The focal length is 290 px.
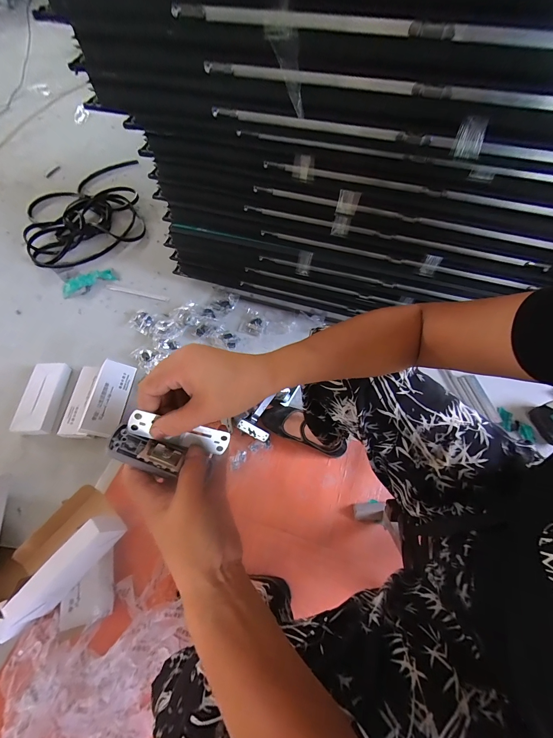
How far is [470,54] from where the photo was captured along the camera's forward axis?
0.401m

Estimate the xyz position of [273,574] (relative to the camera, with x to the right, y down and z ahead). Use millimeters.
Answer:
(-7, 483, 685)

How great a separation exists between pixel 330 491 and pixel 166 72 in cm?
96.9

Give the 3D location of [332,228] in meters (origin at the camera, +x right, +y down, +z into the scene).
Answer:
(0.156, -0.394, 0.817)

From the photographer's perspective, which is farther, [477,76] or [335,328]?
[477,76]

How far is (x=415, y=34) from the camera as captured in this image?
40.3 centimetres

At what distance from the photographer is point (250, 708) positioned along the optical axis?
0.640ft

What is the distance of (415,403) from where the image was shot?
381mm

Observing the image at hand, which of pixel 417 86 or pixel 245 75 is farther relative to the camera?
pixel 245 75

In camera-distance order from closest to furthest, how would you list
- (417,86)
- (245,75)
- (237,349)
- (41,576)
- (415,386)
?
(415,386) → (417,86) → (245,75) → (41,576) → (237,349)

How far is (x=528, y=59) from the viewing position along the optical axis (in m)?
0.394

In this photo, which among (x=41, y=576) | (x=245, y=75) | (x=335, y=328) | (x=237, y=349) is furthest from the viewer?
(x=237, y=349)

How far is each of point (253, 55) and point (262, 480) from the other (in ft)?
2.849

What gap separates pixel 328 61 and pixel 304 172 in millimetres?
256

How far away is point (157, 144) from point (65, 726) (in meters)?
1.246

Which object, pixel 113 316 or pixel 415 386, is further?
pixel 113 316

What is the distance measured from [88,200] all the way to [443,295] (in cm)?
154.1

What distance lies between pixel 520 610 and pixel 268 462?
55.7 cm

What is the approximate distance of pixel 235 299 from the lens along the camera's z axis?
3.684 feet

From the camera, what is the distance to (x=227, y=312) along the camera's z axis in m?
1.116

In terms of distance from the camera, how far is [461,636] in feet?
1.111

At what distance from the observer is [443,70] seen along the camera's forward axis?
0.417 m

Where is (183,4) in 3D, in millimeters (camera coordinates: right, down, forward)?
(-140, -549, 440)
